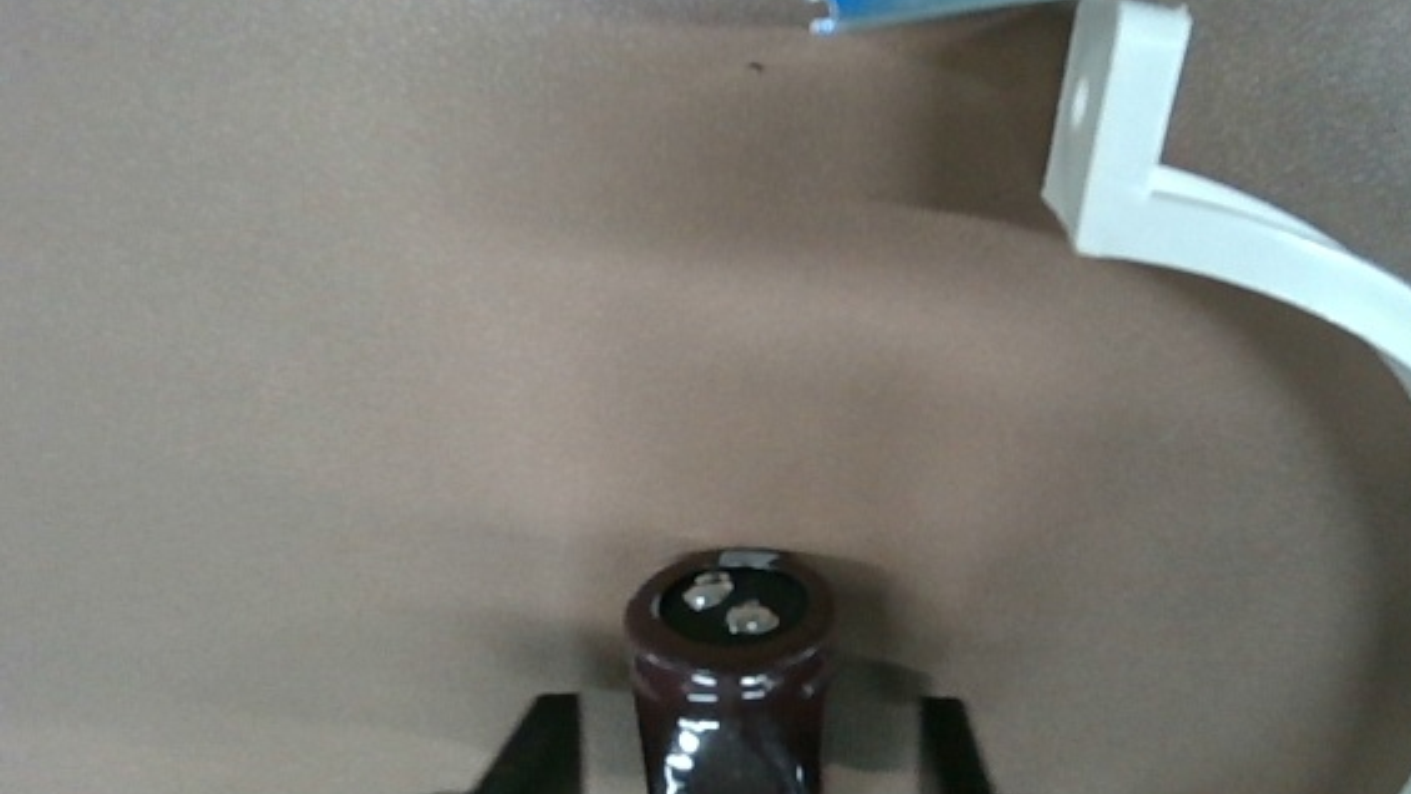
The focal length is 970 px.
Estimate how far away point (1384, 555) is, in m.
0.145
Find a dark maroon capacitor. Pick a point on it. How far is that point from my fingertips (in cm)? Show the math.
Where the fingertips would meet: pixel (746, 778), depth ≈ 16.4 cm
Dark maroon capacitor: pixel (730, 627), depth ≈ 13.4 cm
Forward = object depth − fingertip depth = 13.4 − 16.4 = -3.0 cm
Right of the fingertips ≈ 0.0 cm
Down from the fingertips ≈ -3.2 cm
Straight-line distance = √(forward² + right² + down²) = √((-3.0)² + 0.0² + (-3.2)²) = 4.4 cm
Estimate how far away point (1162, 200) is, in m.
0.104
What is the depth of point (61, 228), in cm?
13.5
